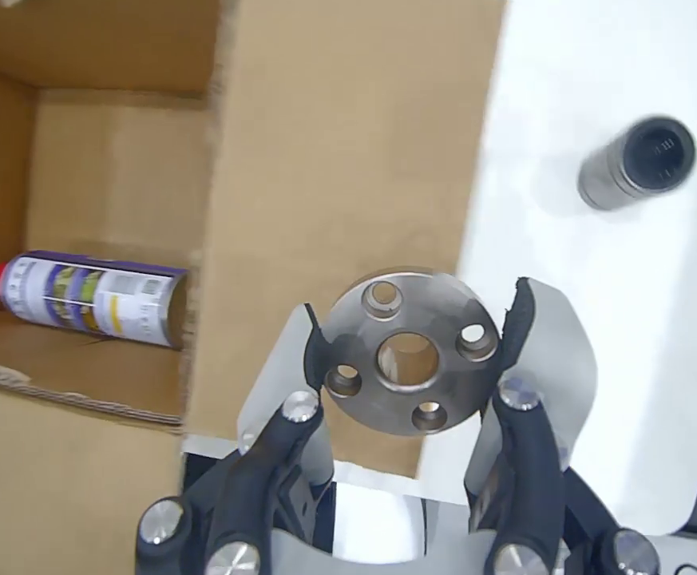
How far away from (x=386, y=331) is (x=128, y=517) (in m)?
0.189

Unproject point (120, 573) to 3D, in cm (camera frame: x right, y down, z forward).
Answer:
(-12.3, 15.3, 19.9)

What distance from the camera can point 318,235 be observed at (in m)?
0.179

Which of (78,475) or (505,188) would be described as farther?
(505,188)

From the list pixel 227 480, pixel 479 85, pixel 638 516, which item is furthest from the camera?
pixel 638 516

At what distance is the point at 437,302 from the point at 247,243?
0.110m

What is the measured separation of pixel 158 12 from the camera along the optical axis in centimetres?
23.3

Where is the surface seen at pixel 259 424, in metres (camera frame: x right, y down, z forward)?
(-0.021, 0.032, 0.089)

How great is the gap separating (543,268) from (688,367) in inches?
6.04

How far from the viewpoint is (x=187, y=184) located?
36.1cm

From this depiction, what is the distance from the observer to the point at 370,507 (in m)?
0.372

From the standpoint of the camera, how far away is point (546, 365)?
75mm

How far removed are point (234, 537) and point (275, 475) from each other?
0.015m

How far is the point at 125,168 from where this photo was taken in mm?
375

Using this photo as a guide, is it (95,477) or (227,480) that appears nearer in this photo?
(227,480)

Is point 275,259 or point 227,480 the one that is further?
point 275,259

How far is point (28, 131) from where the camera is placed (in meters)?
0.392

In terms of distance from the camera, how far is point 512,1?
30.0 cm

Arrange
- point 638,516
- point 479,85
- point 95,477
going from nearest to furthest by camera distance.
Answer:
1. point 479,85
2. point 95,477
3. point 638,516

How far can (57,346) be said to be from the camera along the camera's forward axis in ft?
0.973

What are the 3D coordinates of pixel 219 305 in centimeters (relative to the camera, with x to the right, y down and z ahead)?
(-6.1, 0.9, 18.6)

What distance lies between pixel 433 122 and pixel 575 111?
0.674ft

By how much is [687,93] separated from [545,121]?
11.9 centimetres
